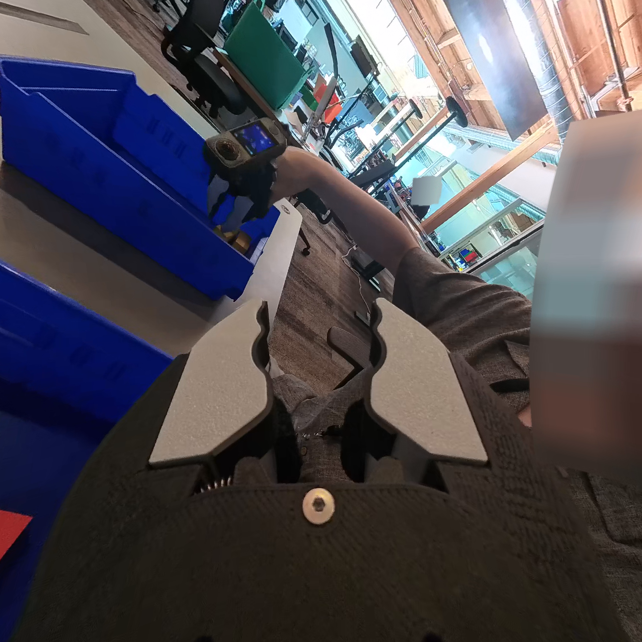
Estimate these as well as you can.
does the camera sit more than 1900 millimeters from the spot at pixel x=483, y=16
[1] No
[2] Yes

[2]

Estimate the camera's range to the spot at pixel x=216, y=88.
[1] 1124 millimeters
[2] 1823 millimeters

[2]

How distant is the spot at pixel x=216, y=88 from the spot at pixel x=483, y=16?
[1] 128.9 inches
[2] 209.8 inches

[1]

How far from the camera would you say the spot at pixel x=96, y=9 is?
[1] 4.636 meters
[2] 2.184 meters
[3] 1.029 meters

[2]

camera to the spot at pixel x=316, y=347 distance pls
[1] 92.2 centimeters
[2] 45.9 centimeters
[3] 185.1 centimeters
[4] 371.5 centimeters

[3]

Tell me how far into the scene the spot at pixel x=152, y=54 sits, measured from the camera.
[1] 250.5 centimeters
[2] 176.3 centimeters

[1]

